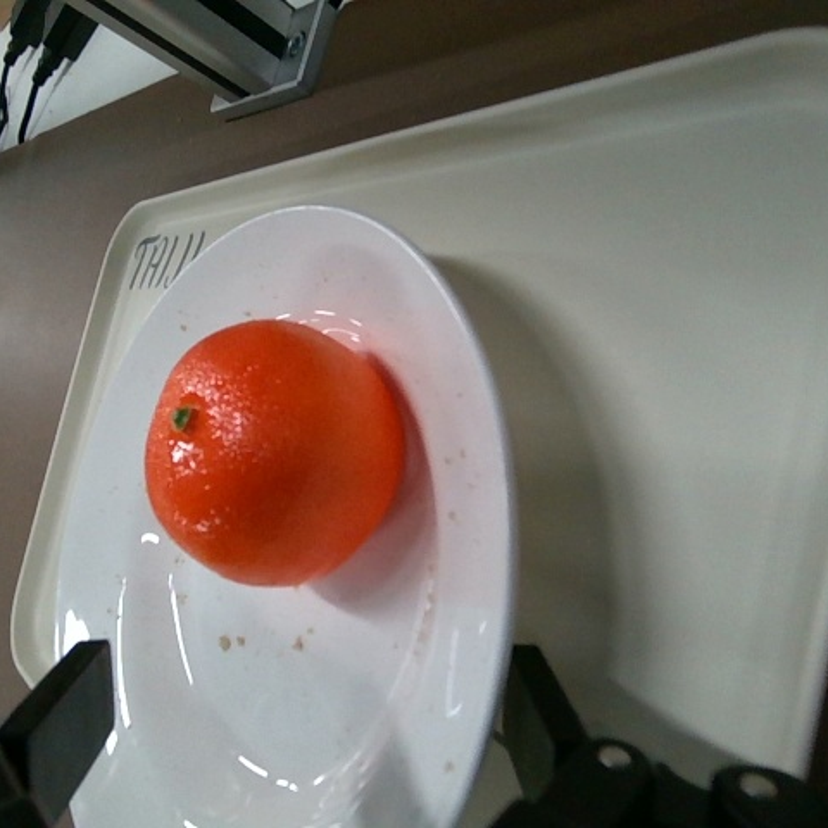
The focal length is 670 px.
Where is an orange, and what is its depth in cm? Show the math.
Pixel: (275, 452)
Opposite edges: (218, 571), (330, 338)
Apparent span = sqrt((330 - 218)^2 + (571 - 338)^2) = 259 px
True span ≈ 6.7 cm
Depth = focal length * true span / apparent span = 670 * 6.7 / 259 = 17.3 cm
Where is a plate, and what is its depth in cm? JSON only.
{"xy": [304, 708], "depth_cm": 20.2}
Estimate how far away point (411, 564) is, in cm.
18.6
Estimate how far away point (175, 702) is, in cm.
23.9
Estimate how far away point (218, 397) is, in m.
0.167
